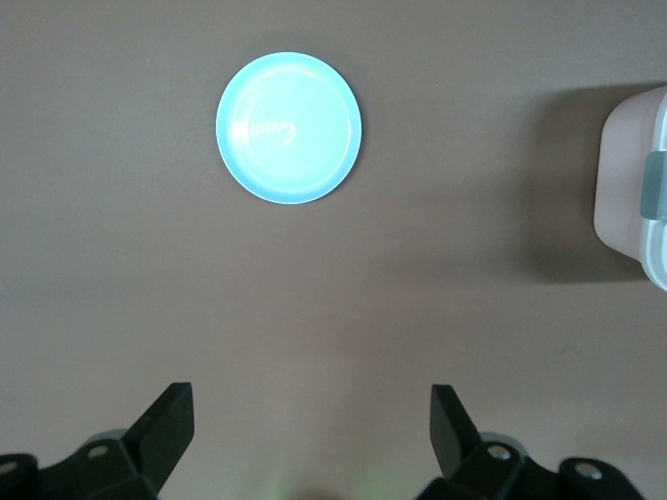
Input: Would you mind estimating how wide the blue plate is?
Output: 185 mm
